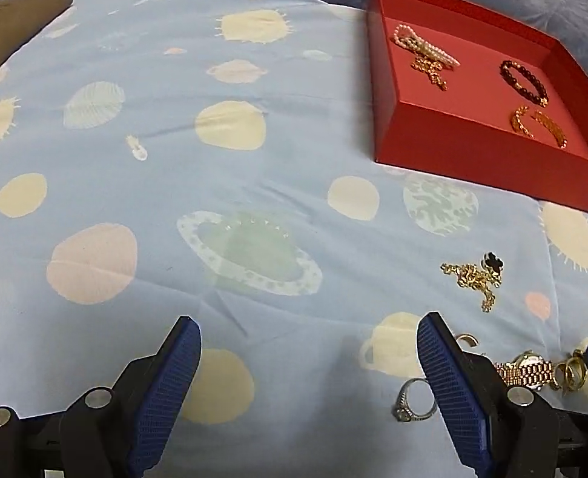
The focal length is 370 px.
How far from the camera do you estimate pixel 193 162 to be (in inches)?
8.05

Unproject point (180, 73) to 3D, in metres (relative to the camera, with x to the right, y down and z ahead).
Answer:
(-0.084, -0.120, 0.247)

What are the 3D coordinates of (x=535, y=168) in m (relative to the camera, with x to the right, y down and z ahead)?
(0.158, -0.046, 0.207)

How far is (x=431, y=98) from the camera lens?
0.276m

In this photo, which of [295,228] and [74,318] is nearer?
[74,318]

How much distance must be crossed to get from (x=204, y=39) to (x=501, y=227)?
26.9 cm

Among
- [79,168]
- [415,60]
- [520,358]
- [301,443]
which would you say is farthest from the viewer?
[415,60]

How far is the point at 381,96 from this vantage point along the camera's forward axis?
22.9cm

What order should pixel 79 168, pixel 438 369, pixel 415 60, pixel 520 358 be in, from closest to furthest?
pixel 438 369 < pixel 520 358 < pixel 79 168 < pixel 415 60

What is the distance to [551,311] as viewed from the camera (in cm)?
18.5

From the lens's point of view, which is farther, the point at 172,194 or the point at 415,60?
the point at 415,60

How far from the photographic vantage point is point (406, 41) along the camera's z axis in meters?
0.312

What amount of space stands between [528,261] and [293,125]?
173mm

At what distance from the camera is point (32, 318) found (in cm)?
14.3

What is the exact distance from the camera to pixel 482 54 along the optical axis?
13.47 inches

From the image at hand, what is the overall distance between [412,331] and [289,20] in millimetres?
290

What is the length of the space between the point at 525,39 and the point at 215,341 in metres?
0.447

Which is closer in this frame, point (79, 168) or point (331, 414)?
point (331, 414)

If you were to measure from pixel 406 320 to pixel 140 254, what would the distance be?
13.2 cm

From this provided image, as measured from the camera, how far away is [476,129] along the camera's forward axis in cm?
19.1

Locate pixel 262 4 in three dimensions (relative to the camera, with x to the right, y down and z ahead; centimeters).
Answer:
(-3.3, -23.0, 31.8)

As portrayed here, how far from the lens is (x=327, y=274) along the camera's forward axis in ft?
0.590

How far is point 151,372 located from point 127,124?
179mm
